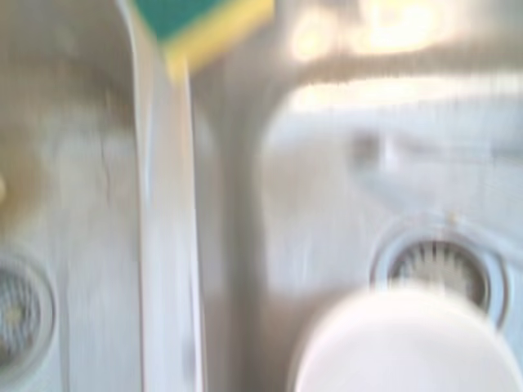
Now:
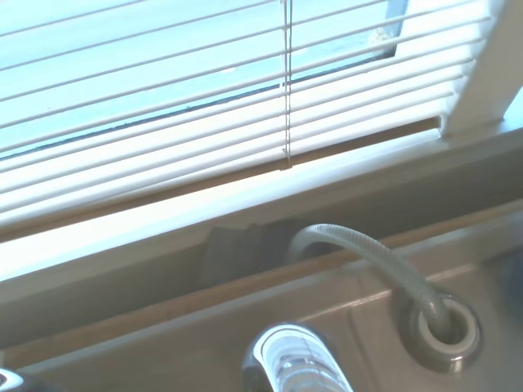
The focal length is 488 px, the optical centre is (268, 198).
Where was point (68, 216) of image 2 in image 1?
out of view
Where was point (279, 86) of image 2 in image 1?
out of view
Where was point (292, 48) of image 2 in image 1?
out of view
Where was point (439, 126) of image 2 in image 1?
out of view
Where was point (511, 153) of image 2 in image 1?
out of view
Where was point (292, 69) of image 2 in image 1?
out of view
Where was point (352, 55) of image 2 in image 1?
out of view
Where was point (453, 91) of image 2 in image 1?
out of view
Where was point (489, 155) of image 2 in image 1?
out of view
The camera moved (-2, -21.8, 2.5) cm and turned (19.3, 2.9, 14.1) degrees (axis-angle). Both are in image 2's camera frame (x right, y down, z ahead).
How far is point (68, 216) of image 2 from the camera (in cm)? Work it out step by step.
In image 1: out of view, so can't triangulate
Estimated depth ≈ 40.9 cm
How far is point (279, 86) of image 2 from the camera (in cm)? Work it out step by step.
In image 1: out of view, so can't triangulate
Estimated depth ≈ 38.6 cm
